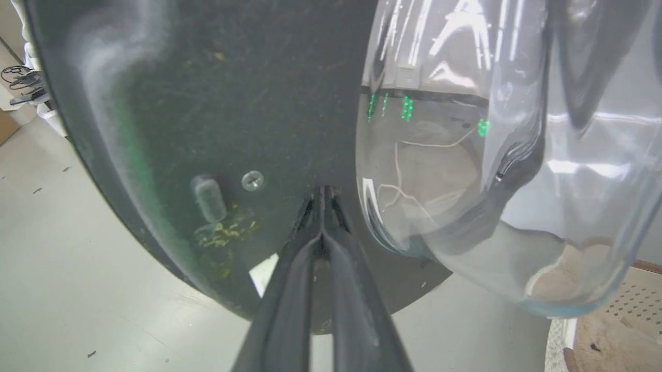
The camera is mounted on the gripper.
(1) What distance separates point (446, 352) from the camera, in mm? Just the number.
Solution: 455
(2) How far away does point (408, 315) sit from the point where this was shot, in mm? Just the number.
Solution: 517
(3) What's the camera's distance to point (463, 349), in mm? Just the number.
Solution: 451
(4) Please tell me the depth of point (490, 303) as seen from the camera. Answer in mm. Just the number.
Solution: 489
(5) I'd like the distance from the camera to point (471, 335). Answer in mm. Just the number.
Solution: 462
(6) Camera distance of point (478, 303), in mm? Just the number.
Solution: 496
